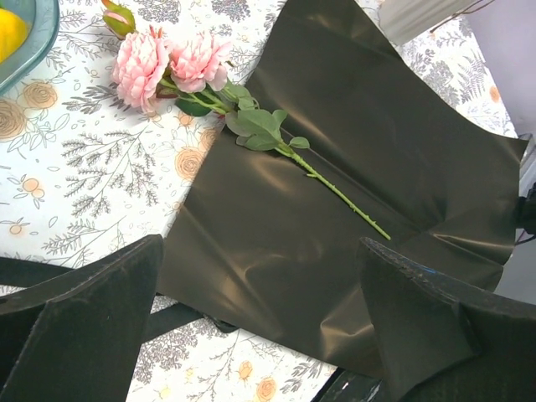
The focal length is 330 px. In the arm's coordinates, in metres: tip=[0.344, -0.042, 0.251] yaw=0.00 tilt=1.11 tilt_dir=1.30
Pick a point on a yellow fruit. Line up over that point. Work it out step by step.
Yellow fruit: at (13, 28)
Spot straight below the gripper: (157, 250)
Gap right in the picture ~ -0.136 m
Gap up in the picture ~ 0.180 m
Picture right, in the arm's axes = (cos(yaw), sin(yaw)) = (cos(0.00), sin(0.00)) = (1.000, 0.000)
Picture up, in the arm's axes = (-sin(yaw), cos(yaw)) = (0.000, 1.000)
Move = gap right * picture right + gap up * picture up = -0.136 * (1.000, 0.000) + 0.180 * (0.000, 1.000) = (-0.136, 0.180) m
Goal = tip + move = (0.344, -0.042) + (-0.136, 0.180) = (0.208, 0.138) m
Distance to move = sqrt((-0.136)**2 + 0.180**2) = 0.226 m
Lined up before moving (within 0.02 m)? 0.226 >= 0.02, so no
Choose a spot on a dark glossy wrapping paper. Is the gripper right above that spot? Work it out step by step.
Dark glossy wrapping paper: at (261, 243)
Spot straight below the gripper: (157, 250)
Gap right in the picture ~ 0.123 m
Gap up in the picture ~ 0.012 m
Picture right, in the arm's axes = (cos(yaw), sin(yaw)) = (cos(0.00), sin(0.00)) = (1.000, 0.000)
Picture up, in the arm's axes = (-sin(yaw), cos(yaw)) = (0.000, 1.000)
Move = gap right * picture right + gap up * picture up = 0.123 * (1.000, 0.000) + 0.012 * (0.000, 1.000) = (0.123, 0.012) m
Goal = tip + move = (0.344, -0.042) + (0.123, 0.012) = (0.467, -0.030) m
Distance to move = sqrt(0.123**2 + 0.012**2) = 0.124 m
Lined up (within 0.02 m)? 0.124 >= 0.02, so no
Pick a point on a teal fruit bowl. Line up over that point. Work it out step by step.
Teal fruit bowl: at (28, 58)
Spot straight below the gripper: (157, 250)
Gap right in the picture ~ -0.118 m
Gap up in the picture ~ 0.139 m
Picture right, in the arm's axes = (cos(yaw), sin(yaw)) = (cos(0.00), sin(0.00)) = (1.000, 0.000)
Picture up, in the arm's axes = (-sin(yaw), cos(yaw)) = (0.000, 1.000)
Move = gap right * picture right + gap up * picture up = -0.118 * (1.000, 0.000) + 0.139 * (0.000, 1.000) = (-0.118, 0.139) m
Goal = tip + move = (0.344, -0.042) + (-0.118, 0.139) = (0.226, 0.097) m
Distance to move = sqrt((-0.118)**2 + 0.139**2) = 0.182 m
Lined up before moving (within 0.02 m)? 0.182 >= 0.02, so no
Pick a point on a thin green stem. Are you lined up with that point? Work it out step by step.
Thin green stem: at (295, 157)
Spot straight below the gripper: (157, 250)
Gap right in the picture ~ 0.166 m
Gap up in the picture ~ 0.125 m
Picture right, in the arm's axes = (cos(yaw), sin(yaw)) = (cos(0.00), sin(0.00)) = (1.000, 0.000)
Picture up, in the arm's axes = (-sin(yaw), cos(yaw)) = (0.000, 1.000)
Move = gap right * picture right + gap up * picture up = 0.166 * (1.000, 0.000) + 0.125 * (0.000, 1.000) = (0.166, 0.125) m
Goal = tip + move = (0.344, -0.042) + (0.166, 0.125) = (0.510, 0.083) m
Distance to move = sqrt(0.166**2 + 0.125**2) = 0.208 m
Lined up (within 0.02 m)? 0.208 >= 0.02, so no
